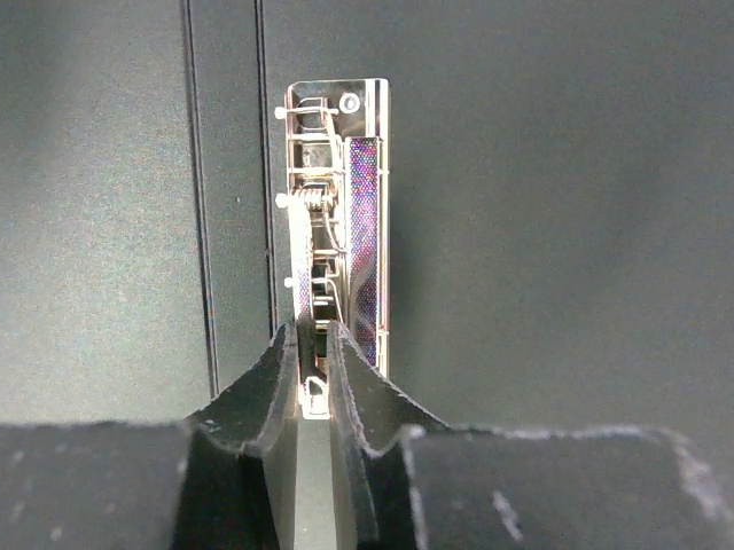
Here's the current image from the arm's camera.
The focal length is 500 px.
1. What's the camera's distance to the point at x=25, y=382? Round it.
16 cm.
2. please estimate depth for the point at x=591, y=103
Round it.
15 cm.
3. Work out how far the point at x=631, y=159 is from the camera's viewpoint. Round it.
15 cm.
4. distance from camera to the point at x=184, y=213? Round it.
15 cm.
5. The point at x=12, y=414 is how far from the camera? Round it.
16 cm.
